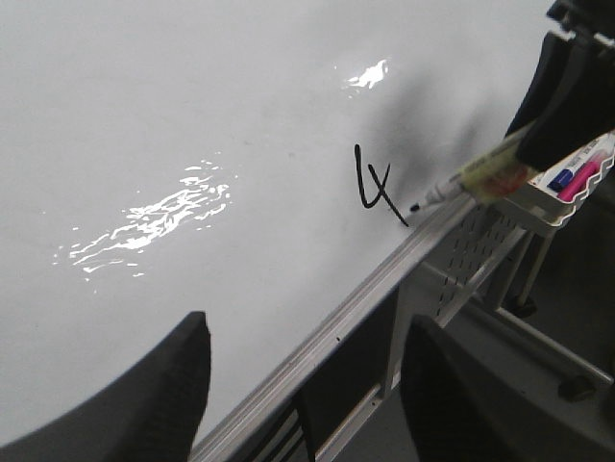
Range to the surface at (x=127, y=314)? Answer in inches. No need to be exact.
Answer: 10 inches
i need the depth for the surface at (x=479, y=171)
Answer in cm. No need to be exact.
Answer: 30 centimeters
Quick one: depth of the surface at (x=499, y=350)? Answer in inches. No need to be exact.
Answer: 46 inches
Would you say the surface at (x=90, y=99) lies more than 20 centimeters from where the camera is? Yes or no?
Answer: Yes
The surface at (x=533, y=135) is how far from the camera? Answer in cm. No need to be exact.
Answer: 27 centimeters
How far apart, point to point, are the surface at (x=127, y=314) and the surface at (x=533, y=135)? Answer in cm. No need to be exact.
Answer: 24 centimeters
